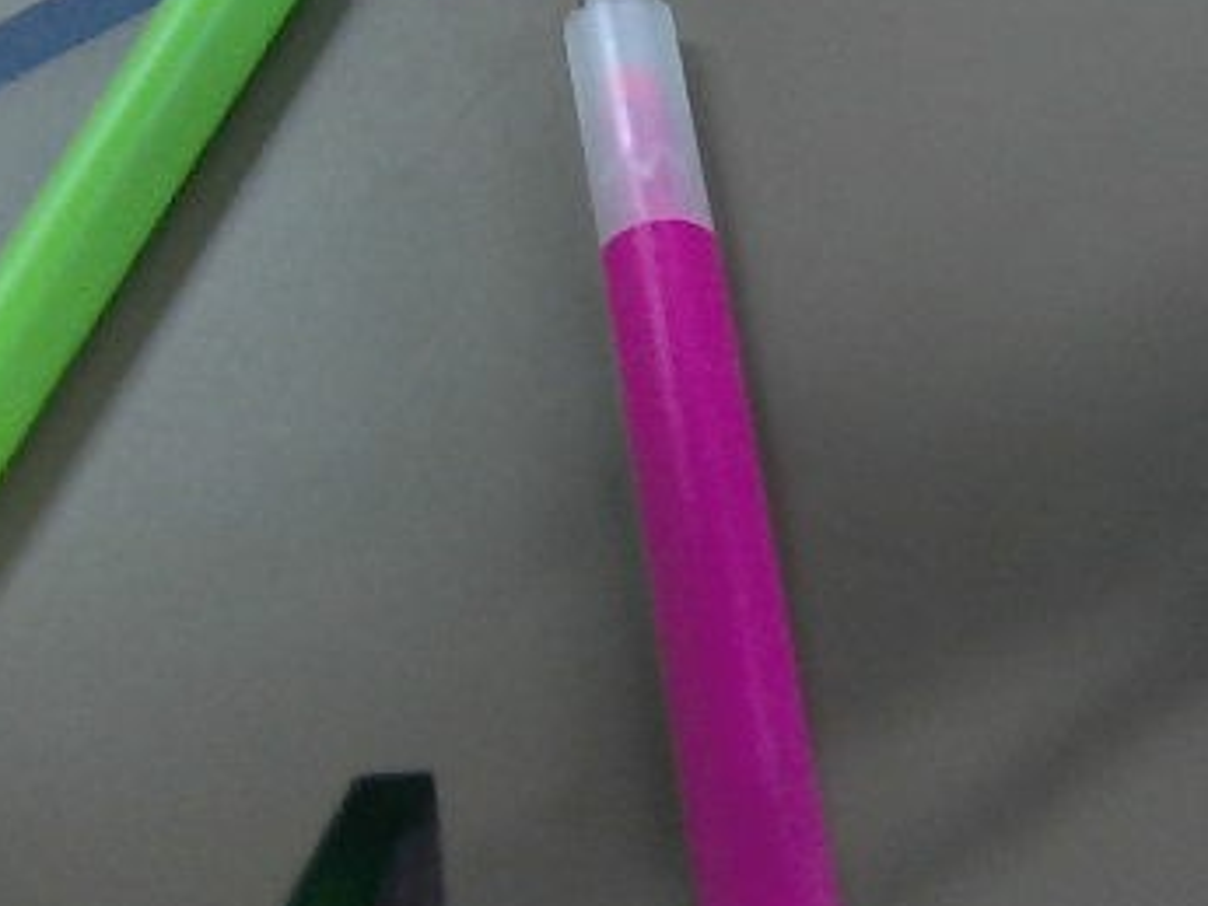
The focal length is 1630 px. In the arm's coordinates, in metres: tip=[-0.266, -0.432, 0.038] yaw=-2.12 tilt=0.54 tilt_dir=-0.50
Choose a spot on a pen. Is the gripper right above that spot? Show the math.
Pen: pixel (716, 687)
Where the gripper would land: (885, 844)
Offset right in the picture: about -0.020 m
Offset up in the picture: about 0.017 m
Picture right, in the arm's axes = (cos(yaw), sin(yaw)) = (cos(-2.12), sin(-2.12)) = (-0.522, -0.853)
Picture up, in the arm's axes = (-sin(yaw), cos(yaw)) = (0.853, -0.522)
Move = offset right * picture right + offset up * picture up = -0.020 * (-0.522, -0.853) + 0.017 * (0.853, -0.522) = (0.025, 0.008) m
Target = tip + move = (-0.266, -0.432) + (0.025, 0.008) = (-0.241, -0.424) m
Length of the move = sqrt(0.025^2 + 0.008^2) = 0.026 m
Lined up (within 0.02 m)? 0.026 >= 0.02, so no
